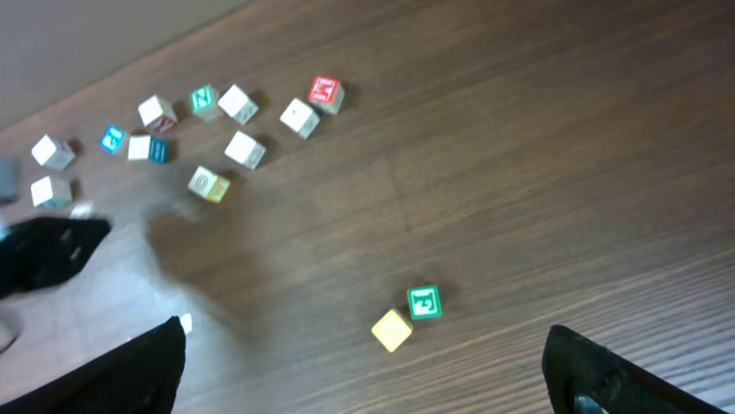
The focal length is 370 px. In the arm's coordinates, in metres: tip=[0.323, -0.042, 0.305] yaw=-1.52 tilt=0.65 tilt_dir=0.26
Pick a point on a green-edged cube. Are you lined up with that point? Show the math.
Green-edged cube: pixel (425, 304)
Where the gripper would land if it went straight down: (410, 299)
Gap right in the picture: about 0.016 m
Gap up in the picture: about -0.005 m
Picture right, in the arm's axes = (cos(yaw), sin(yaw)) = (cos(-1.52), sin(-1.52)) = (0.051, -0.999)
Picture up, in the arm's axes = (-sin(yaw), cos(yaw)) = (0.999, 0.051)
Move = gap right * picture right + gap up * picture up = 0.016 * (0.051, -0.999) + (-0.005) * (0.999, 0.051) = (-0.004, -0.016) m
New position = tip + move = (0.323, -0.042) + (-0.004, -0.016) = (0.319, -0.058) m
Length of the move = sqrt((-0.004)^2 + (-0.016)^2) = 0.016 m
Lined up (within 0.02 m)? 0.016 < 0.02, so yes
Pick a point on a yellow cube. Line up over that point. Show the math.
Yellow cube: pixel (392, 329)
Where the gripper would land if it went straight down: (410, 299)
Gap right in the picture: about -0.018 m
Gap up in the picture: about -0.029 m
Picture right, in the arm's axes = (cos(yaw), sin(yaw)) = (cos(-1.52), sin(-1.52)) = (0.051, -0.999)
Picture up, in the arm's axes = (-sin(yaw), cos(yaw)) = (0.999, 0.051)
Move = gap right * picture right + gap up * picture up = -0.018 * (0.051, -0.999) + (-0.029) * (0.999, 0.051) = (-0.030, 0.017) m
New position = tip + move = (0.323, -0.042) + (-0.030, 0.017) = (0.293, -0.025) m
Length of the move = sqrt((-0.030)^2 + 0.017^2) = 0.034 m
Already lined up (within 0.02 m)? 0.034 >= 0.02, so no
